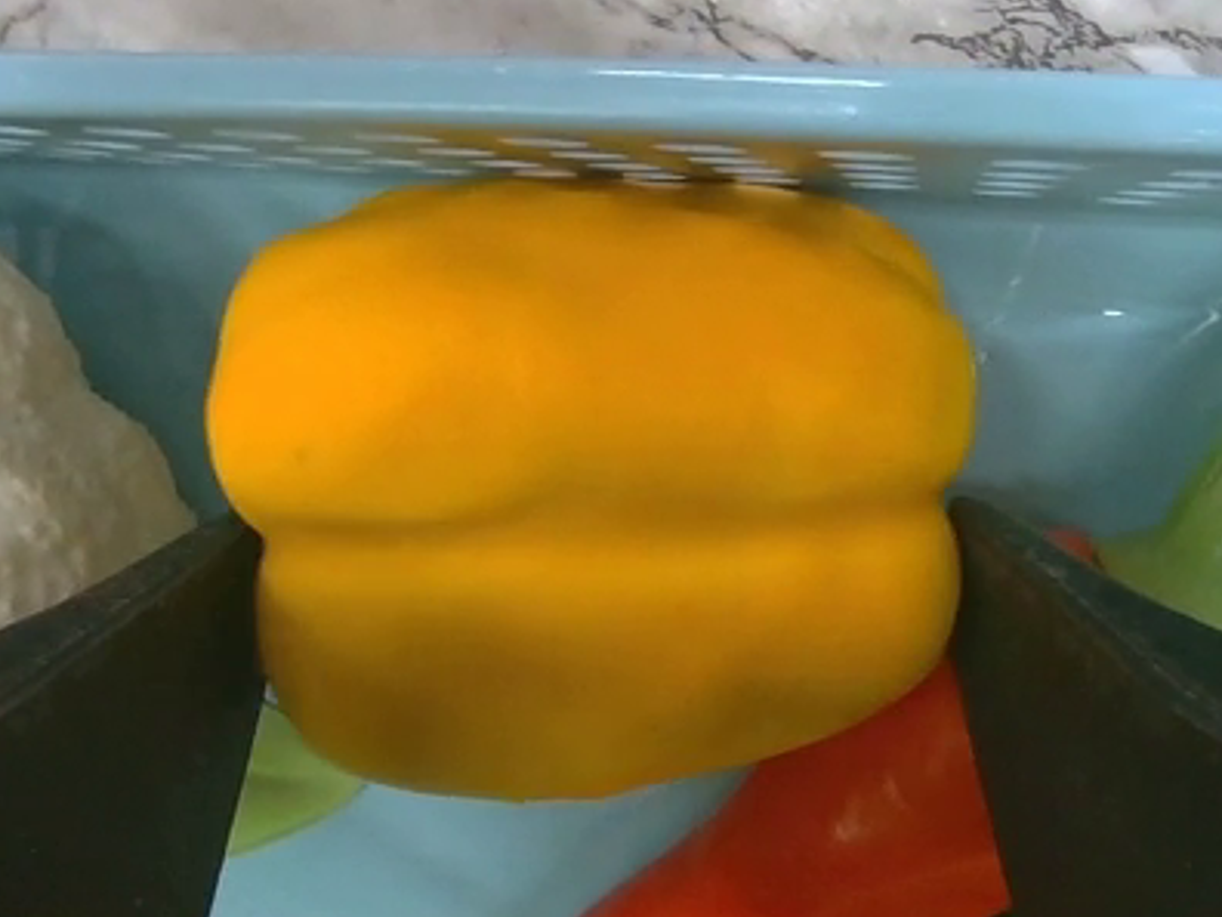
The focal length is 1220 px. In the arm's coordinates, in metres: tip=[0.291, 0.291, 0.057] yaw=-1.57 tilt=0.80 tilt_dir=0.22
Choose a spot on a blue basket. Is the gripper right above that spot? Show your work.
Blue basket: at (1137, 239)
Where the gripper would land: (606, 531)
Error right in the image ≈ 0.066 m
Error up in the image ≈ 0.035 m
Image right, in the arm's axes = (cos(yaw), sin(yaw)) = (cos(-1.57), sin(-1.57)) = (0.001, -1.000)
Image up, in the arm's axes = (-sin(yaw), cos(yaw)) = (1.000, 0.001)
Move = error right * image right + error up * image up = 0.066 * (0.001, -1.000) + 0.035 * (1.000, 0.001) = (0.035, -0.066) m
Target = tip + move = (0.291, 0.291) + (0.035, -0.066) = (0.326, 0.225) m
Distance to move = sqrt(0.035^2 + (-0.066)^2) = 0.075 m
Lined up (within 0.02 m)? 0.075 >= 0.02, so no
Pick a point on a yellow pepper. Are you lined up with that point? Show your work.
Yellow pepper: at (590, 458)
Where the gripper would land: (606, 531)
Error right in the image ≈ 0.007 m
Error up in the image ≈ 0.014 m
Image right, in the arm's axes = (cos(yaw), sin(yaw)) = (cos(-1.57), sin(-1.57)) = (0.001, -1.000)
Image up, in the arm's axes = (-sin(yaw), cos(yaw)) = (1.000, 0.001)
Move = error right * image right + error up * image up = 0.007 * (0.001, -1.000) + 0.014 * (1.000, 0.001) = (0.014, -0.007) m
Target = tip + move = (0.291, 0.291) + (0.014, -0.007) = (0.305, 0.284) m
Distance to move = sqrt(0.014^2 + (-0.007)^2) = 0.016 m
Lined up (within 0.02 m)? 0.016 < 0.02, so yes
